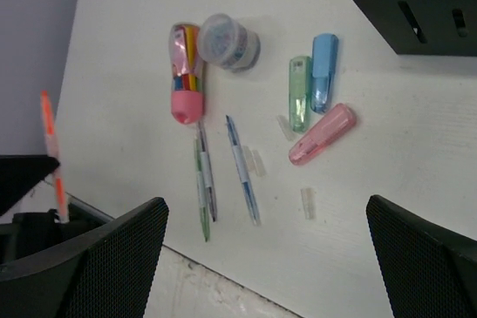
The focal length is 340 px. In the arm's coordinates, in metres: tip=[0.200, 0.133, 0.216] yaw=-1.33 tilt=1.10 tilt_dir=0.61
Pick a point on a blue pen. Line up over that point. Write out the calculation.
Blue pen: at (326, 43)
Spot straight below the gripper: (400, 188)
Gap right in the picture ≈ -0.067 m
Gap up in the picture ≈ 0.153 m
Picture right, in the arm's axes = (cos(yaw), sin(yaw)) = (cos(-1.33), sin(-1.33)) = (0.238, -0.971)
Picture up, in the arm's axes = (-sin(yaw), cos(yaw)) = (0.971, 0.238)
Move = gap right × picture right + gap up × picture up = -0.067 × (0.238, -0.971) + 0.153 × (0.971, 0.238) = (0.133, 0.101) m
Target = tip + move = (0.200, 0.133) + (0.133, 0.101) = (0.333, 0.234) m
Length of the move = √(0.133² + 0.101²) = 0.167 m
Lined up before moving (within 0.02 m)? 0.167 ≥ 0.02, so no
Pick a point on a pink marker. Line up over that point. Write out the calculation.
Pink marker: at (339, 119)
Spot straight below the gripper: (400, 188)
Gap right in the picture ≈ -0.055 m
Gap up in the picture ≈ 0.070 m
Picture right, in the arm's axes = (cos(yaw), sin(yaw)) = (cos(-1.33), sin(-1.33)) = (0.238, -0.971)
Picture up, in the arm's axes = (-sin(yaw), cos(yaw)) = (0.971, 0.238)
Move = gap right × picture right + gap up × picture up = -0.055 × (0.238, -0.971) + 0.070 × (0.971, 0.238) = (0.055, 0.070) m
Target = tip + move = (0.200, 0.133) + (0.055, 0.070) = (0.255, 0.203) m
Length of the move = √(0.055² + 0.070²) = 0.089 m
Lined up before moving (within 0.02 m)? 0.089 ≥ 0.02, so no
